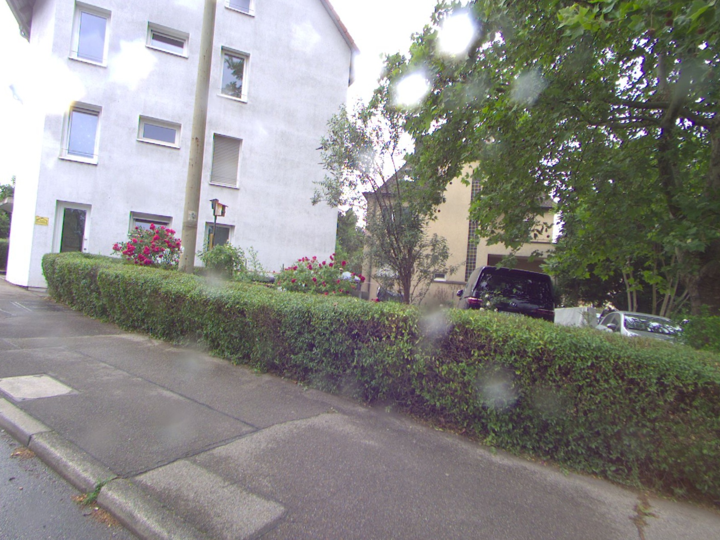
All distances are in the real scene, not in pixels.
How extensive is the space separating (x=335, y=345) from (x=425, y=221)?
11.1 feet

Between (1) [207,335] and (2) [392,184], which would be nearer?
(1) [207,335]

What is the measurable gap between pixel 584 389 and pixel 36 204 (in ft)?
45.1

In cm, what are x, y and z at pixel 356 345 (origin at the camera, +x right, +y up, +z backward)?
(-4, -78, -471)

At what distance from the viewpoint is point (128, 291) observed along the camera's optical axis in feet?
24.3

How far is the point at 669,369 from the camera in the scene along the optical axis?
316 centimetres

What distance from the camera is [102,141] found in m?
12.6

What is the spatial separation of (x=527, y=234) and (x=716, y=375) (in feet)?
15.2

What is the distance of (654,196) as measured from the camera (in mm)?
6216

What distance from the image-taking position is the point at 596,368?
347 centimetres

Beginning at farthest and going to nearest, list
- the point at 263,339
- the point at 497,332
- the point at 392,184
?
1. the point at 392,184
2. the point at 263,339
3. the point at 497,332

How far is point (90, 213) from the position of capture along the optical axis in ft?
41.7

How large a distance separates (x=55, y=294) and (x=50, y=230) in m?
2.81

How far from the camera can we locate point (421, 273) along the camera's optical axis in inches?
284

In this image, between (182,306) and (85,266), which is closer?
(182,306)

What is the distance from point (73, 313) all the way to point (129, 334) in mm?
2508

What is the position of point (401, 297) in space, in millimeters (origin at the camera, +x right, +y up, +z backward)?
(755, -481, -8106)

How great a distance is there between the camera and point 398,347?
441 centimetres

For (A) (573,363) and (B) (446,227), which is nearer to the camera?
(A) (573,363)

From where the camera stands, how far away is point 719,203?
6980 millimetres

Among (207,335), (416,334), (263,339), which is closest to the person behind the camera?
(416,334)

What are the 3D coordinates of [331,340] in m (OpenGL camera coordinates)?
(-0.32, -0.77, -5.00)

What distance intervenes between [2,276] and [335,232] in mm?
11873
